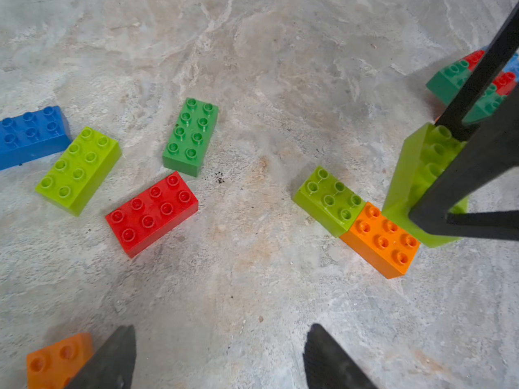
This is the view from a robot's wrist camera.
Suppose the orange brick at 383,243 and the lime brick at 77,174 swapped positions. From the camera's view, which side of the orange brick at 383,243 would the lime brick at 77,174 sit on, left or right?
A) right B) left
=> A)
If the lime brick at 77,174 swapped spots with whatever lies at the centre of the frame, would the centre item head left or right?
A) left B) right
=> A)
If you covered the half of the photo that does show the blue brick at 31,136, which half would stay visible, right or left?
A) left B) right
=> B)
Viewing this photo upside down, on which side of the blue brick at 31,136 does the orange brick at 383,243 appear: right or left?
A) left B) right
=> A)
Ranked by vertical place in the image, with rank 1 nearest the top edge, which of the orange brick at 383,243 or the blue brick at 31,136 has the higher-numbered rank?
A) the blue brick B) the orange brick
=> B)
